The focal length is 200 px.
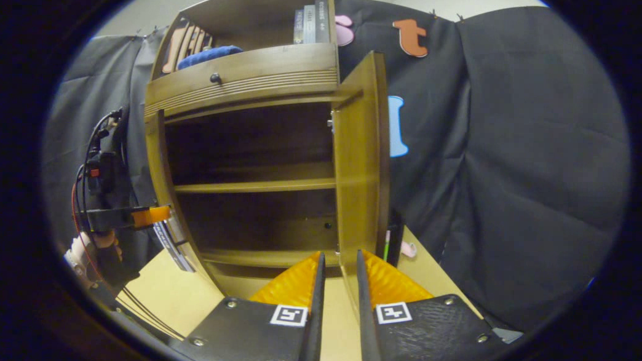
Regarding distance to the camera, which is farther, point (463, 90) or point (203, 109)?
point (463, 90)

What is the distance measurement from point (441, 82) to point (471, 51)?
0.909 feet

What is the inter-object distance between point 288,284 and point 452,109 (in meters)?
0.994

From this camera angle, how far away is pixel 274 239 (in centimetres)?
68.1

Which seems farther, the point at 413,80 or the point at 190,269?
the point at 413,80

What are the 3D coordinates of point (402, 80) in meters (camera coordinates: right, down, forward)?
(0.358, -0.510, 0.725)

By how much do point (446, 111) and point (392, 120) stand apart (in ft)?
0.912

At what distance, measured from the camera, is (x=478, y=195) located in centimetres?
73.5

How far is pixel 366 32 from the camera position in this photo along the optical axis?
2.193 ft

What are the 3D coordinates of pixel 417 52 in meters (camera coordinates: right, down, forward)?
(0.444, -0.690, 0.669)

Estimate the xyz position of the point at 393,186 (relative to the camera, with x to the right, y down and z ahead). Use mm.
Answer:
(338, 35, 881)

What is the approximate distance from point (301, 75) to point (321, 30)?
256 mm

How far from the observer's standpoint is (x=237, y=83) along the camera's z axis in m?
0.343

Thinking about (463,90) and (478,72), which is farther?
(463,90)

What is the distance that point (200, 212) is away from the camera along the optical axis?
64.7 cm

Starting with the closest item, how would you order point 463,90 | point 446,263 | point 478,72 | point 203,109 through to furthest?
point 203,109 < point 478,72 < point 463,90 < point 446,263

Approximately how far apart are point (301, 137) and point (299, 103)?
0.896 feet

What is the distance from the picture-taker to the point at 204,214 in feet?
2.225

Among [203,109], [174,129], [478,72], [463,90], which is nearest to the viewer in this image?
[203,109]

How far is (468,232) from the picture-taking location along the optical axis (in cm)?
82.4

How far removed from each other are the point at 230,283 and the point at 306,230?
14.65 inches

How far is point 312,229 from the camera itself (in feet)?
2.448

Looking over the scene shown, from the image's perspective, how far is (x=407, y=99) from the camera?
2.448ft
